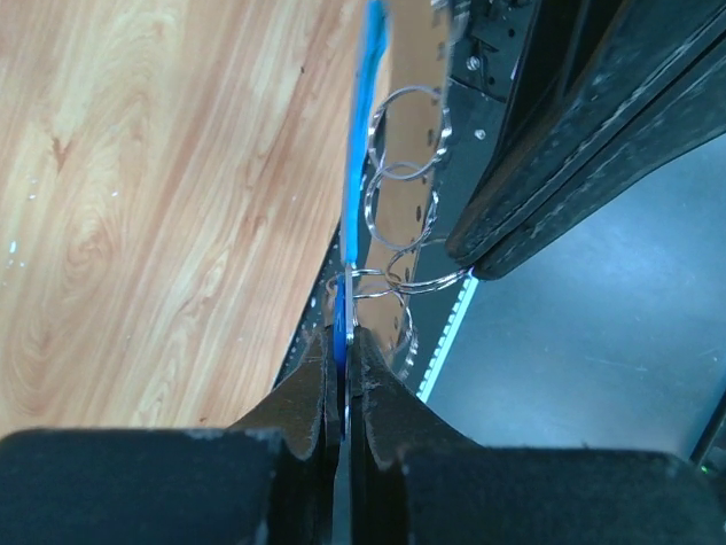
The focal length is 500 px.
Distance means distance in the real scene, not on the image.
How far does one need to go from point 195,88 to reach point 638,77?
0.329 m

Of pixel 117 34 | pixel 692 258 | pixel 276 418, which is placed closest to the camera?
pixel 276 418

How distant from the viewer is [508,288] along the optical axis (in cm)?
43.8

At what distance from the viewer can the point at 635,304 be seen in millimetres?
477

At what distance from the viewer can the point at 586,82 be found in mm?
88

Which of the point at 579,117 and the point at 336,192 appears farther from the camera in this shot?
the point at 336,192

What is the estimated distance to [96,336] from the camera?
362 mm

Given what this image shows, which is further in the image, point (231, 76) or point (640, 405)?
point (640, 405)

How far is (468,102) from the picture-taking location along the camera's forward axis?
0.400 meters

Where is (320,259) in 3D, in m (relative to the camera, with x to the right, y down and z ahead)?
(-0.034, -0.010, 0.396)

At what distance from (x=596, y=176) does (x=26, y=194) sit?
0.368 metres

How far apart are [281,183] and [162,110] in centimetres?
9.8

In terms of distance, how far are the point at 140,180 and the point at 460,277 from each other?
247 mm

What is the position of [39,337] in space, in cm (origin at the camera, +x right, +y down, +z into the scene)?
(-23.6, 4.8, 35.2)

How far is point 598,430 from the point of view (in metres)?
0.489

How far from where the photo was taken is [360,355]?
0.119 m

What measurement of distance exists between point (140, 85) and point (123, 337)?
0.603 feet

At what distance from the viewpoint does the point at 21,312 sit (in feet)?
1.135

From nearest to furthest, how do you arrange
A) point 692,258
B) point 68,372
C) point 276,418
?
point 276,418
point 68,372
point 692,258

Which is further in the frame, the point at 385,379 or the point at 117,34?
the point at 117,34

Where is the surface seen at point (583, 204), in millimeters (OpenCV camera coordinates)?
(44, -14, 100)

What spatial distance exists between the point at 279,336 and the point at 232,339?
37 mm

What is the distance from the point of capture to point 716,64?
82 millimetres
